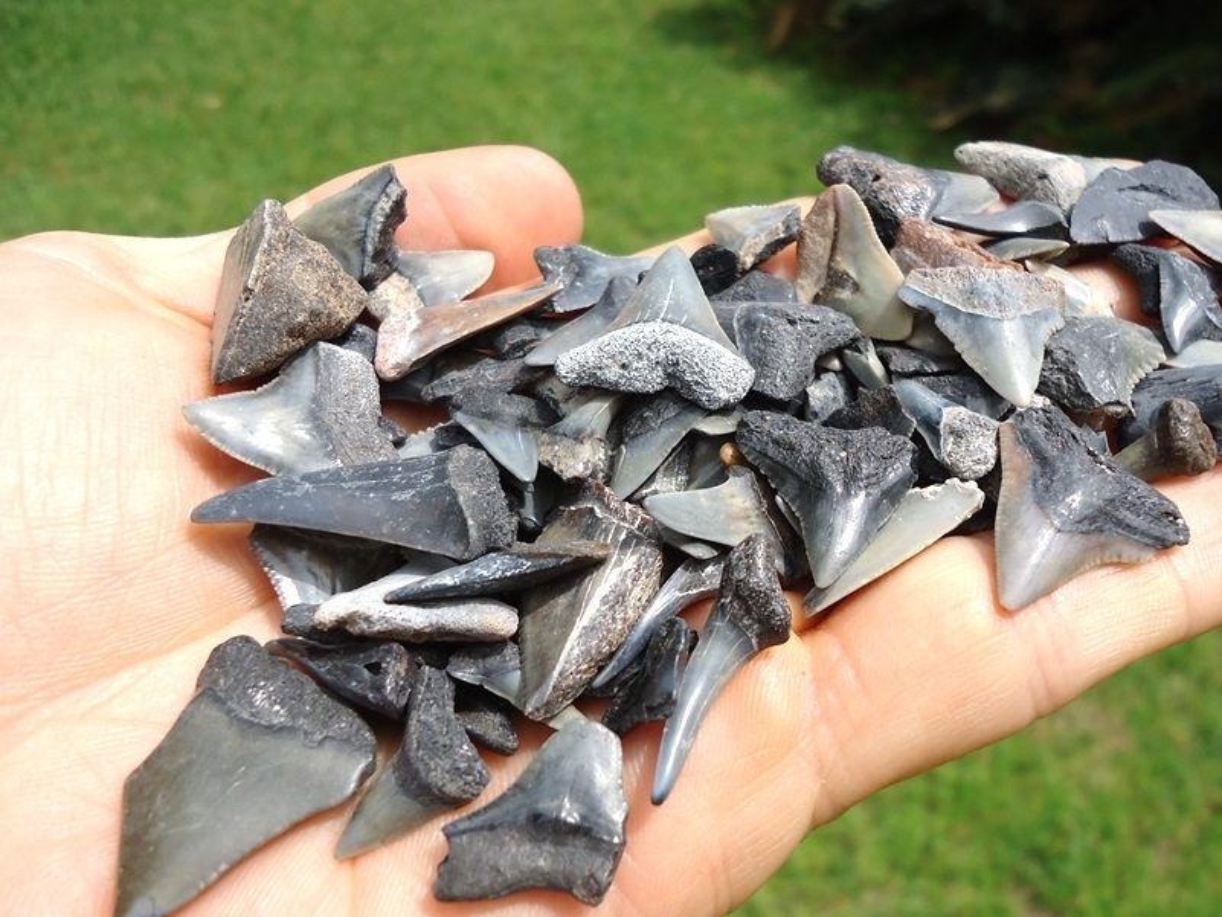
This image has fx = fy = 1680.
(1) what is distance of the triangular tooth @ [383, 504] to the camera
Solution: About 17.4 cm.
